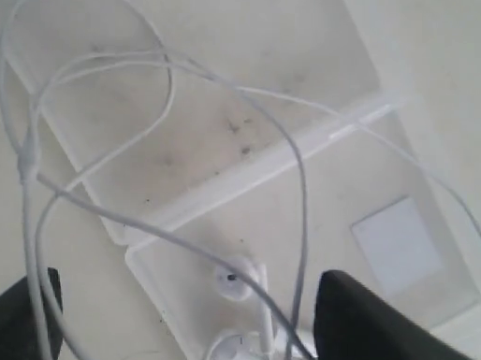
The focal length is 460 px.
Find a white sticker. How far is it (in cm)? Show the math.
Position in the image: (396, 245)
Opposite edges: (379, 210), (417, 282)
Span in the image = √((417 - 379)² + (282 - 210)²) = 81 px
True span ≈ 3.2 cm
Depth = focal length × true span / span in the image = 460 × 3.2 / 81 = 18.2 cm
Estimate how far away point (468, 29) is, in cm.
16.6
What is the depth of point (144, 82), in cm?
16.1
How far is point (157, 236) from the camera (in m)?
0.169
